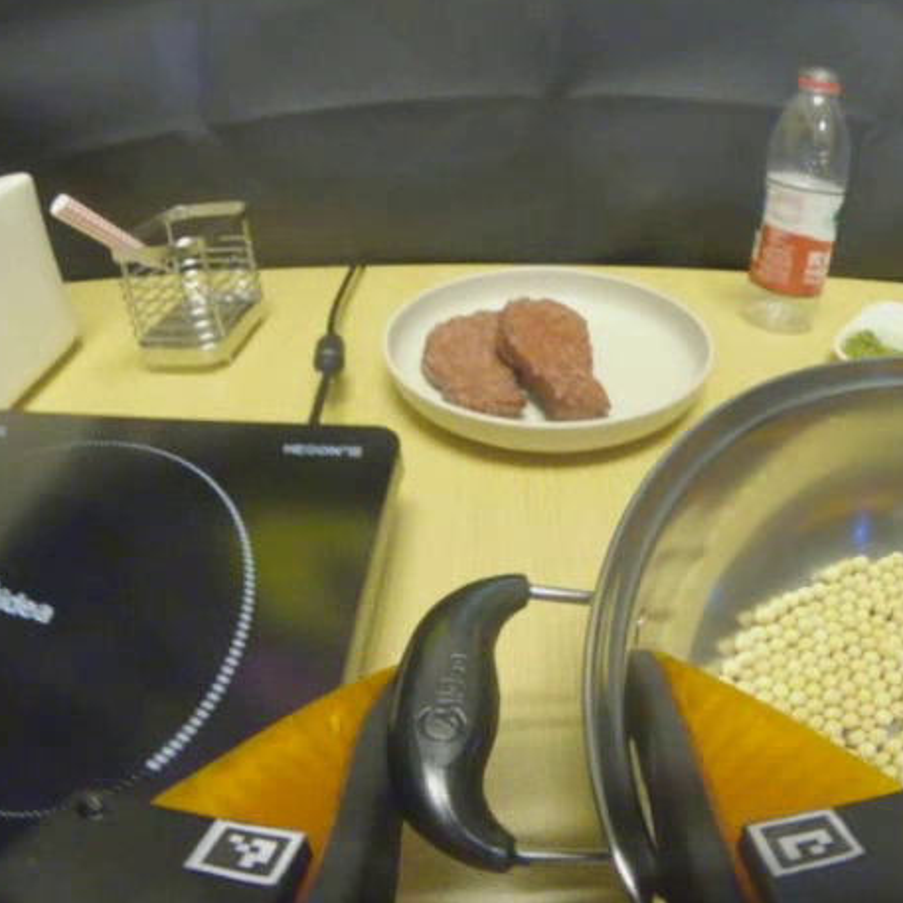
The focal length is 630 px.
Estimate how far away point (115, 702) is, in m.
0.145
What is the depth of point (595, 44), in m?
0.447
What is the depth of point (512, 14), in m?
0.430
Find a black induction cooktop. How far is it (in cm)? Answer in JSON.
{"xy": [95, 587], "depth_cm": 18.3}
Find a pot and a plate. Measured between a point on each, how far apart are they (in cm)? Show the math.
Pot: at (896, 455), depth ≈ 21.8 cm
Plate: at (649, 336), depth ≈ 44.2 cm
Offset across the image ≈ 9.2 cm
Depth offset = 44.2 − 21.8 = 22.4 cm
Total distance = √(offset across the image² + depth offset²) = √(9.2² + 22.4²) = 24.2 cm
